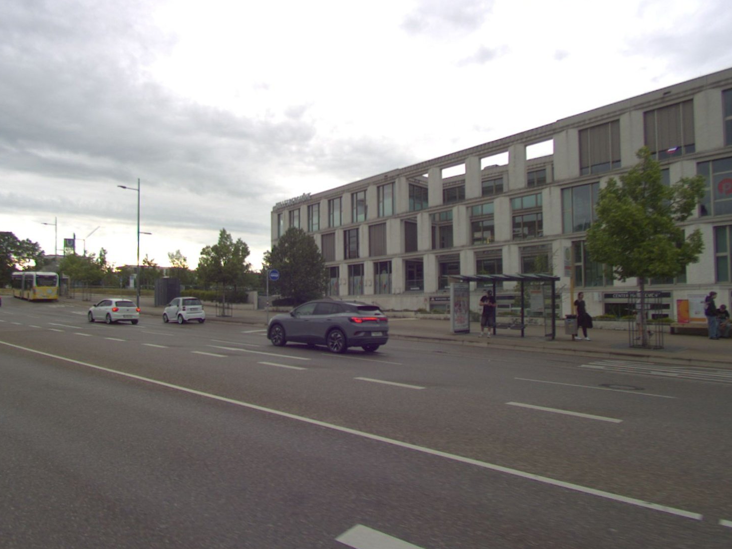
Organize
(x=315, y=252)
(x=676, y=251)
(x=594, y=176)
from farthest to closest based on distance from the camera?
(x=315, y=252) → (x=594, y=176) → (x=676, y=251)

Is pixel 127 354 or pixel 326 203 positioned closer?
pixel 127 354

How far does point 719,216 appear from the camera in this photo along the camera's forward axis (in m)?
31.9

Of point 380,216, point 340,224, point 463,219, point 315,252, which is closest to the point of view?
point 315,252

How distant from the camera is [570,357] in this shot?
53.0 feet

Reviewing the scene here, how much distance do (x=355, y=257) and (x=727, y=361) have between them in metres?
43.4

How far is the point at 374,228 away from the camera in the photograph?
178 ft

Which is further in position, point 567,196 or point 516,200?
point 516,200

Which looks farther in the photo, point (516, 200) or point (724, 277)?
point (516, 200)

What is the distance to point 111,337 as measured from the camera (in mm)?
18051

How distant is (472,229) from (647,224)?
121 ft

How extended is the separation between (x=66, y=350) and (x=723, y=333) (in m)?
23.2

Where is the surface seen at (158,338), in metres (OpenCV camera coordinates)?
(-7.82, 2.36, 18.17)

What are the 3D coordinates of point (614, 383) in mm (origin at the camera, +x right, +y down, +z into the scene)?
(5005, 2155, 10712)

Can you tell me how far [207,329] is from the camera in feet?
83.7

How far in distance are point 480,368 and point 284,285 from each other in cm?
2989

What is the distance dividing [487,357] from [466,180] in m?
31.8

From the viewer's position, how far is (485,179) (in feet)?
173

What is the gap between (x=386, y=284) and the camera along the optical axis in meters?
52.9

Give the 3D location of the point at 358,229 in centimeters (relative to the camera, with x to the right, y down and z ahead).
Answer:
(-84, -489, 5559)

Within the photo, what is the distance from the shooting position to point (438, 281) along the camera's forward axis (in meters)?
47.9

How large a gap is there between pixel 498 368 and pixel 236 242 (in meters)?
24.3

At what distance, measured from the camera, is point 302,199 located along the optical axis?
209 feet
